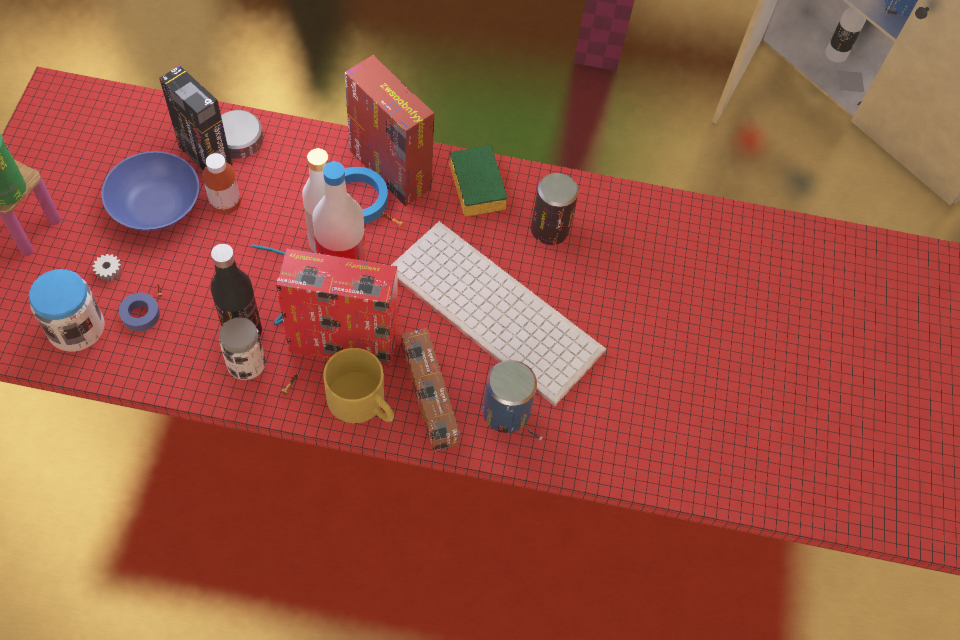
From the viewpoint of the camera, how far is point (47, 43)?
2837 millimetres

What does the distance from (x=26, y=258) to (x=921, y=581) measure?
1848 mm

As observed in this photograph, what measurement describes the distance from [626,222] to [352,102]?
0.506 metres

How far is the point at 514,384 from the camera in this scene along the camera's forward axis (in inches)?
63.18

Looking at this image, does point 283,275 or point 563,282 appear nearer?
point 283,275

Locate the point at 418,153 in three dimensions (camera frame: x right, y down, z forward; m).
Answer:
(-0.099, -0.269, 1.775)

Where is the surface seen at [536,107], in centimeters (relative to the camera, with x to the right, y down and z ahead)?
(14.6, -54.9, 283.6)

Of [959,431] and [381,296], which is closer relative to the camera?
[381,296]

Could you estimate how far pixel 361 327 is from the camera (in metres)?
1.621

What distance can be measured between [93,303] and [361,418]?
0.442m

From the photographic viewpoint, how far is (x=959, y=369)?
179.0 cm

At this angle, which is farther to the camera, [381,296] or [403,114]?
[403,114]

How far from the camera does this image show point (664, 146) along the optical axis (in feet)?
9.188

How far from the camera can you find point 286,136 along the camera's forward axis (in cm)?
193.2

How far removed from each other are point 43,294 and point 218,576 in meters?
0.810

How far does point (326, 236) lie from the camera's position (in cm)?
162.0

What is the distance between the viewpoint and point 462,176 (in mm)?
1869
